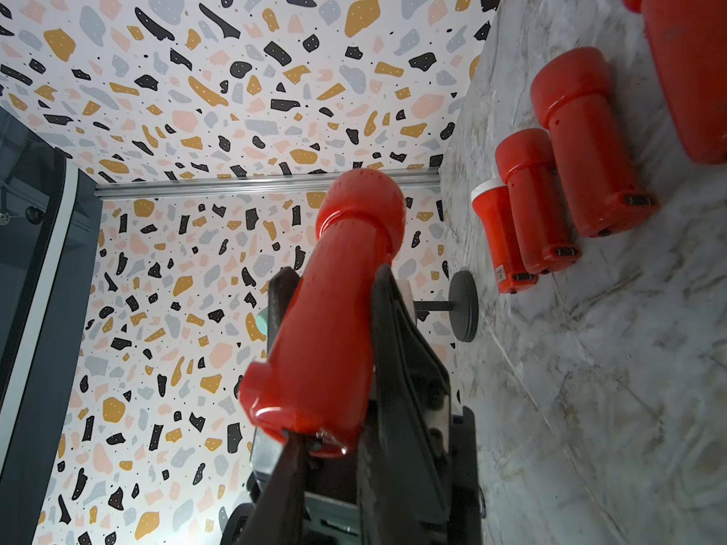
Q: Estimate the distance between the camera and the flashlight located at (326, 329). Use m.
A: ~0.099 m
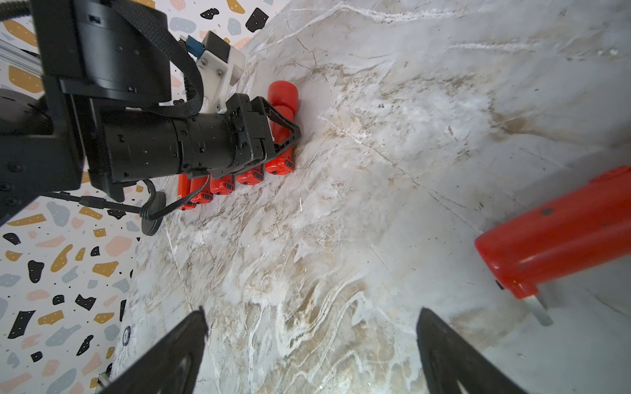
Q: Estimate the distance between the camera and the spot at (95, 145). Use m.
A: ~0.166 m
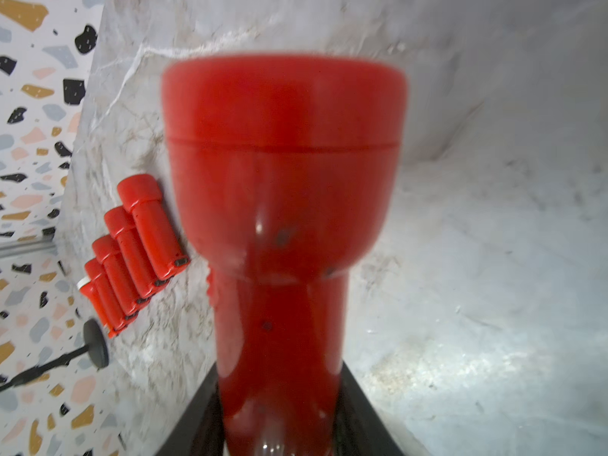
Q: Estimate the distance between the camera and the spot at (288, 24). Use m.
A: ~0.185 m
